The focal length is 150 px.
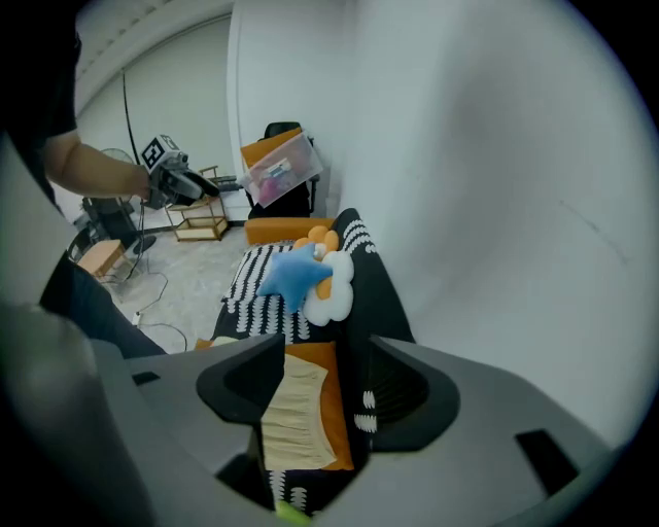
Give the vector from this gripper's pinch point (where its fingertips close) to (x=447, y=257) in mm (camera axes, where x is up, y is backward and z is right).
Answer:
(56, -144, 231)

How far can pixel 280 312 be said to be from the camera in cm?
62.7

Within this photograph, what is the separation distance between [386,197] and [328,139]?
120.1 cm

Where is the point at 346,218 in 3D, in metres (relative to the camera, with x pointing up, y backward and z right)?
(0.219, -0.818, 0.099)

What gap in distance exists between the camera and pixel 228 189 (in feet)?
5.03

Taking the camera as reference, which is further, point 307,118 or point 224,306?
point 307,118

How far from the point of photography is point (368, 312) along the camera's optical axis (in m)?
0.46

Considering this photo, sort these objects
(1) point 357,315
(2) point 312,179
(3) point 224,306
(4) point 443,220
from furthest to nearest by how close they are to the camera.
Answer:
(2) point 312,179 > (3) point 224,306 > (1) point 357,315 > (4) point 443,220

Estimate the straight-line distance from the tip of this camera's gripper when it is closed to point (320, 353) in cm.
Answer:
44.0

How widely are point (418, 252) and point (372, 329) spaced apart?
247 millimetres

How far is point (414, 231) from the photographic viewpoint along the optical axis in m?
0.35

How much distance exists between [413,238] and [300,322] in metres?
0.51

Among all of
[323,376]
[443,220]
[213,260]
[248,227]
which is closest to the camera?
[443,220]

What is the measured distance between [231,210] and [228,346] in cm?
211.4

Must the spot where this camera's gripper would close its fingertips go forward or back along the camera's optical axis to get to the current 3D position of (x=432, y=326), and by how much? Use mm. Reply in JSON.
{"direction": "forward", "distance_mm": 165}

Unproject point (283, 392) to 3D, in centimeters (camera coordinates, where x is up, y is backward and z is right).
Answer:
(-35.2, -32.8, -11.7)

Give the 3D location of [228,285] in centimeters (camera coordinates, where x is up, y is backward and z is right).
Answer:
(-22.7, -120.4, -86.5)

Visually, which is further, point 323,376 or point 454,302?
point 323,376

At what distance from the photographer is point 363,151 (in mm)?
708

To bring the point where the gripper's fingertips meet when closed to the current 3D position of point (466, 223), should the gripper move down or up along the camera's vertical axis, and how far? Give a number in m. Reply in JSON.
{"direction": "up", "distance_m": 0.112}

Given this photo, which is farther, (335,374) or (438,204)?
(335,374)

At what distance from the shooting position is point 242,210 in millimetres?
1733

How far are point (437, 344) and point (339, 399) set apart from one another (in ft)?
1.08

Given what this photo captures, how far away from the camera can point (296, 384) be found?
1.147 ft

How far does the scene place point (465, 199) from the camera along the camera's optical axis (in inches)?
7.92

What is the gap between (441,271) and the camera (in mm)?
266

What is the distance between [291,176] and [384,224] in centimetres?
86.7
